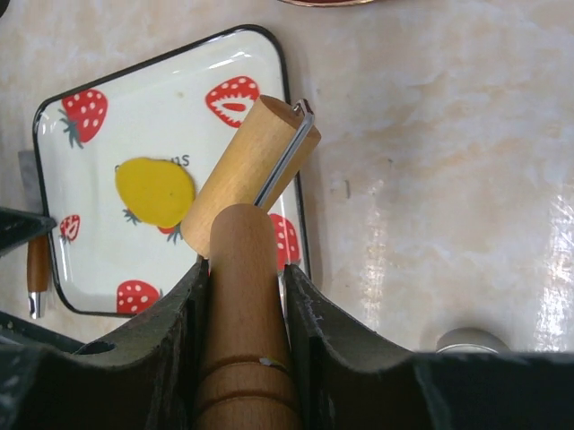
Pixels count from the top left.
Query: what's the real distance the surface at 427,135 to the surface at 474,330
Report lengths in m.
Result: ~0.149 m
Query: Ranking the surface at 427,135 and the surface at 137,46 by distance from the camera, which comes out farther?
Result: The surface at 137,46
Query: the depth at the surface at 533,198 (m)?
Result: ~0.274 m
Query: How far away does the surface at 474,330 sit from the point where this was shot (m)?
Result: ~0.294 m
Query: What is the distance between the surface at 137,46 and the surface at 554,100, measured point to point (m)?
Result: ~0.380 m
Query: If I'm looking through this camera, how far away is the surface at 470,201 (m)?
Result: ~0.290 m
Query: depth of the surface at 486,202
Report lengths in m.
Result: ~0.286 m
